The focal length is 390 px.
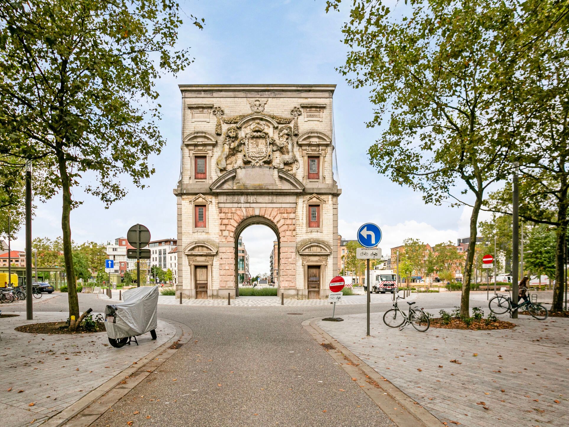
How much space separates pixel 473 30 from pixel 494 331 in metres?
9.51

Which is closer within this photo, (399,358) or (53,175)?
(399,358)

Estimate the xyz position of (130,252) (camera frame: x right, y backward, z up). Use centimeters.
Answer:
(-447, -1109, -113)

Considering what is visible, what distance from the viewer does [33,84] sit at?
10.6m

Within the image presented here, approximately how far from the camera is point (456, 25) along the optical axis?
11189 mm

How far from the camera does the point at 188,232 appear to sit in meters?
29.8

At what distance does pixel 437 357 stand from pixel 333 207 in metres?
22.3

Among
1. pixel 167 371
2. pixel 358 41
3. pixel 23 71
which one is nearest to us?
pixel 167 371

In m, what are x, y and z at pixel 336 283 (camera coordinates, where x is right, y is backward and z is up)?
(2.03, -15.34, -2.77)

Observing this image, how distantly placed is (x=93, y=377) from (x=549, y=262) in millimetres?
39671

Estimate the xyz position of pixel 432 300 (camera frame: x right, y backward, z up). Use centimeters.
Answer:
(1112, -2969, -654)

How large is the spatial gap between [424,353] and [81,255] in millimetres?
68218

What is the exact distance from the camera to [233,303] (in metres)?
25.7

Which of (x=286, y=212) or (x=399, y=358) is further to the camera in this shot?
(x=286, y=212)

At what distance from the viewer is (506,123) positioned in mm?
12796

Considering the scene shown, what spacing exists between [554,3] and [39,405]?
1109 cm

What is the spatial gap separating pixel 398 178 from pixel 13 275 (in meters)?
42.0

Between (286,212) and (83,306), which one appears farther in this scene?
(286,212)

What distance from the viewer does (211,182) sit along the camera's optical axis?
30.1 m

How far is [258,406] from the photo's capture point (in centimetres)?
530

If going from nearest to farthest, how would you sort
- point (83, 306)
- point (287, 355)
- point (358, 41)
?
point (287, 355)
point (358, 41)
point (83, 306)

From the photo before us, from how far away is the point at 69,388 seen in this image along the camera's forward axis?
5.90 meters

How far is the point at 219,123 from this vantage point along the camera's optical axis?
30612 mm
